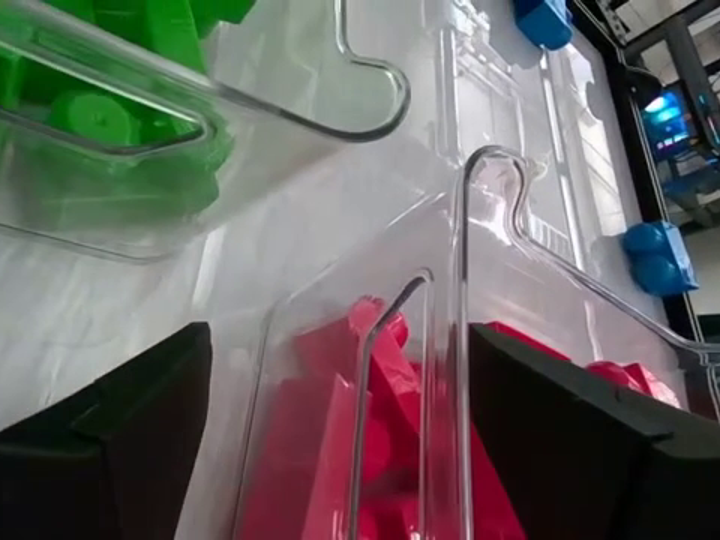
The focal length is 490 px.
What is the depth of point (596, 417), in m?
0.066
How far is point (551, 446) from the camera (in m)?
0.075
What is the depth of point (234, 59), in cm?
24.8
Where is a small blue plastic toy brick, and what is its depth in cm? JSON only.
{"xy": [653, 240], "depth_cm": 44.4}
